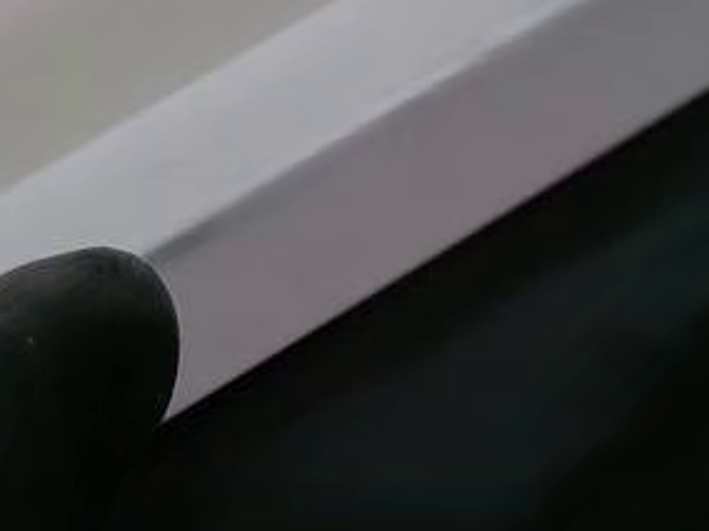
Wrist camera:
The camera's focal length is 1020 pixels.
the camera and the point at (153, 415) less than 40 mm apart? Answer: No
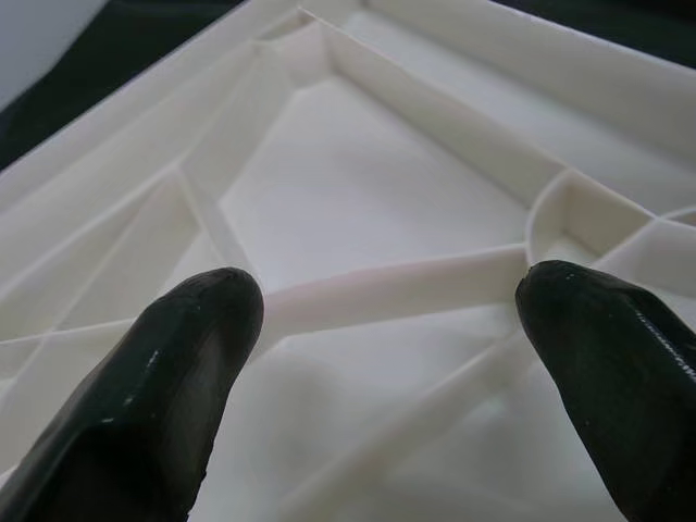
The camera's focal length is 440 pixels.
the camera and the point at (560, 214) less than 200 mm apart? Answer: Yes
